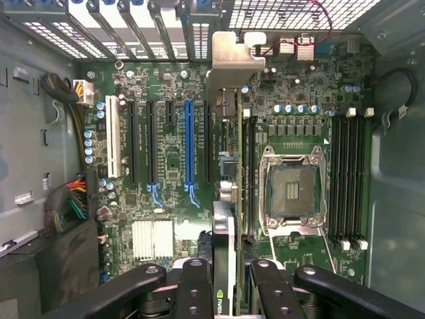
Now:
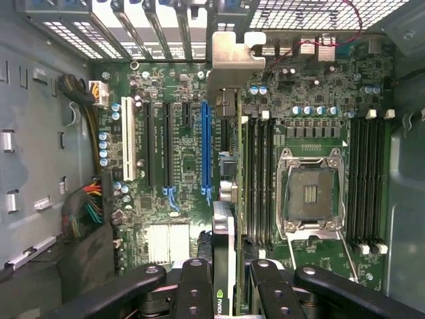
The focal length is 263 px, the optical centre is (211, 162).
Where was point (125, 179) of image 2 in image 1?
[110, 176]
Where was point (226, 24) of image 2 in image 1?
[200, 25]
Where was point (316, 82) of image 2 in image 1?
[297, 80]
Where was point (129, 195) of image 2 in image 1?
[114, 192]
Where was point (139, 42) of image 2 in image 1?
[120, 42]
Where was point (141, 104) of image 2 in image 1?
[125, 102]
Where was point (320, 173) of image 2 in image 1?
[302, 170]
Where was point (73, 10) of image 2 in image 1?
[50, 11]
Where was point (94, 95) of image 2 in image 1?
[78, 94]
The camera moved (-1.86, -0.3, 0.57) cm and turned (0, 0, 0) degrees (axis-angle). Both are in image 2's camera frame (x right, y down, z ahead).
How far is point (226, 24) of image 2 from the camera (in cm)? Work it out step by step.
Same point in image 1: (200, 25)
Lens distortion: small
Corrected for the turn = (200, 25) rotated by (0, 0, 0) degrees = (200, 25)
Shift in x = 200 - 226 = -26 px
Pixels from centre = 200 - 211 = -11 px
Depth = (focal length * move right - pixels from centre * move ahead) / shift = (263 * (-1.86) - (-11) * 0.57) / (-26) = (-489.18 - (-6.27)) / (-26) = -482.91 / (-26) = 18.6 cm
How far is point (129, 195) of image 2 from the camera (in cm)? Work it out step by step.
Same point in image 1: (114, 192)
Lens distortion: small
Corrected for the turn = (114, 192) rotated by (0, 0, 0) degrees = (114, 192)
Shift in x = 114 - 129 = -15 px
Pixels from centre = 114 - 211 = -97 px
Depth = (focal length * move right - pixels from centre * move ahead) / shift = (263 * (-1.86) - (-97) * 0.57) / (-15) = (-489.18 - (-55.29)) / (-15) = -433.89 / (-15) = 28.9 cm
